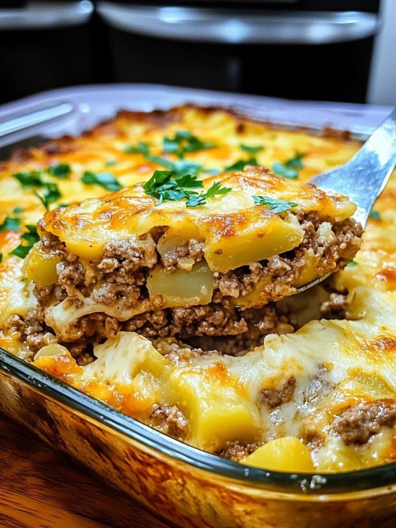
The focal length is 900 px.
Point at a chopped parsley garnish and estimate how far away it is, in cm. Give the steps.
Location: (180, 188)
Edge pixels: (144, 184), (228, 191)
Span in the image = sqrt((228 - 144)^2 + (191 - 184)^2) = 84 px
Physical span ≈ 3.2 cm
Distance from the camera = focal length * physical span / span in the image = 900 * 3.2 / 84 = 34.3 cm
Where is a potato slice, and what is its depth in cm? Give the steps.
Location: (182, 285)
Edge pixels: (147, 286), (214, 285)
Span in the image = sqrt((214 - 147)^2 + (286 - 285)^2) = 67 px
Physical span ≈ 2.3 cm
Distance from the camera = focal length * physical span / span in the image = 900 * 2.3 / 67 = 30.9 cm
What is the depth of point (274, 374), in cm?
29.2
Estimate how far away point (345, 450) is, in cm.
27.6
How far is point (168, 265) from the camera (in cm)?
30.2
